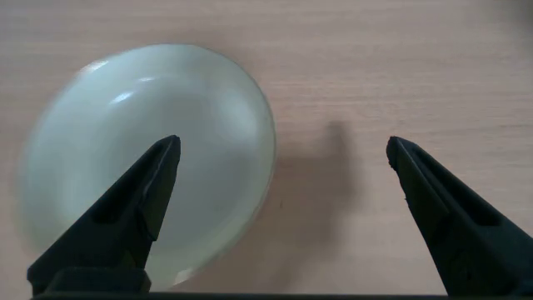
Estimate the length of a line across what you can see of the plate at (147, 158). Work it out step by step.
Actual size ≈ 14.9 cm
Edge pixels: (39, 122), (263, 197)
Size in the image = √((263 - 39)² + (197 - 122)²) = 236 px
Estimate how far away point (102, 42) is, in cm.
22.3
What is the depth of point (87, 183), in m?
0.169
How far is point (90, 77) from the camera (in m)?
0.175
